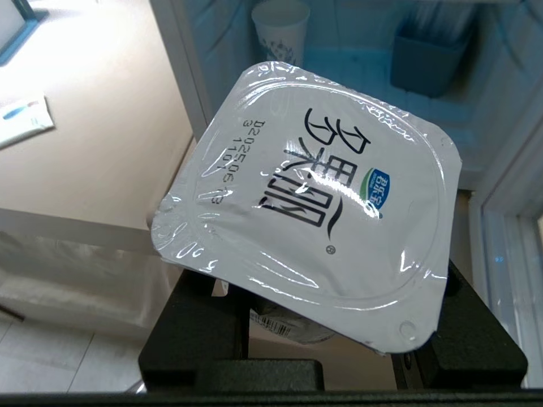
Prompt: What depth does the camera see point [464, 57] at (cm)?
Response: It's about 46.5 centimeters away.

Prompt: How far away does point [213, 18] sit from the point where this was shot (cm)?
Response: The camera is 38.7 centimeters from point [213, 18].

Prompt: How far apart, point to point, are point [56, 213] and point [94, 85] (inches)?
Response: Approximately 10.9 inches.

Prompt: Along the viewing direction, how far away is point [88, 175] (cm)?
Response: Somewhere near 52.9 centimeters.

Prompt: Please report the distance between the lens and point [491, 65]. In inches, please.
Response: Estimated at 15.5 inches.

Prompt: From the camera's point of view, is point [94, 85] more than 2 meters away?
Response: No.

